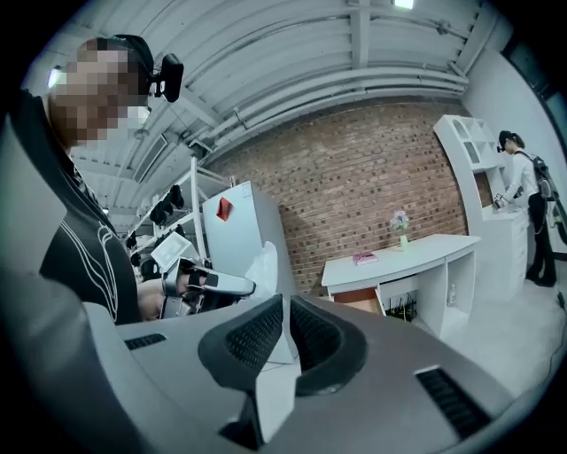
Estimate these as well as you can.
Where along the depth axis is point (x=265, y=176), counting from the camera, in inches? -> 66.6 in
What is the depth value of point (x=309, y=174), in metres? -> 1.513 m
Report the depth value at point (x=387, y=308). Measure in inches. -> 43.2 in
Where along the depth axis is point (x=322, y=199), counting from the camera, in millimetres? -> 1459 mm
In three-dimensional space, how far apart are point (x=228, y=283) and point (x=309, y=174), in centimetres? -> 155.5 cm
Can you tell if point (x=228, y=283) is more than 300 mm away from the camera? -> No
